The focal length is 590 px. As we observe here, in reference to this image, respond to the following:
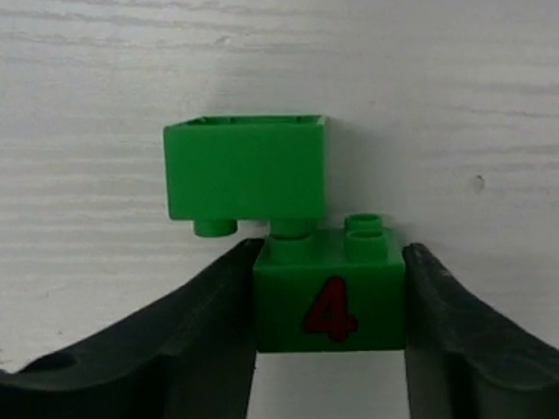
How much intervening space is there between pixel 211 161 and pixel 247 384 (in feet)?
0.153

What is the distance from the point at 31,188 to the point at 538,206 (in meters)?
0.125

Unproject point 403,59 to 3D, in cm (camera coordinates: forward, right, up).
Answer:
(13.6, 2.9, 3.5)

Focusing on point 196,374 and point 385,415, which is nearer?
point 196,374

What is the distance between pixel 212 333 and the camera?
0.315 ft

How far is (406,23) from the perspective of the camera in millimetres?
135

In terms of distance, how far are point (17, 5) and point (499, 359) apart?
13.1cm

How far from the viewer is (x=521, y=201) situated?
140 mm

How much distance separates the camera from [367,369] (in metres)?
0.154

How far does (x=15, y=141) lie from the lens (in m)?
0.150

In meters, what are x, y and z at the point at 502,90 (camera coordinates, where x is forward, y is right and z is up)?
(0.135, 0.053, 0.029)

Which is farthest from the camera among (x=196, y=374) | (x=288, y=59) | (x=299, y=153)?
(x=288, y=59)

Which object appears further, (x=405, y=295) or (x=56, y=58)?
(x=56, y=58)

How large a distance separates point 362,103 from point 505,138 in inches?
1.40

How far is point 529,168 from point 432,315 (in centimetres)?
6.3

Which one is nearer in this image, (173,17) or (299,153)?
(299,153)

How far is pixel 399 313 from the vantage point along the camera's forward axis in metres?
0.121

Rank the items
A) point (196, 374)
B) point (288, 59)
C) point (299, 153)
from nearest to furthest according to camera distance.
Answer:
point (196, 374) < point (299, 153) < point (288, 59)

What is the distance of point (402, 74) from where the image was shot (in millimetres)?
137

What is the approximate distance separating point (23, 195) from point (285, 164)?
0.243 feet

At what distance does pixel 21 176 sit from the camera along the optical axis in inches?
5.99

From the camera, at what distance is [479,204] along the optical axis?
14.2 centimetres

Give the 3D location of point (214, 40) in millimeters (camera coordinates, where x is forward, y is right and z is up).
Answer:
(140, -15, 40)
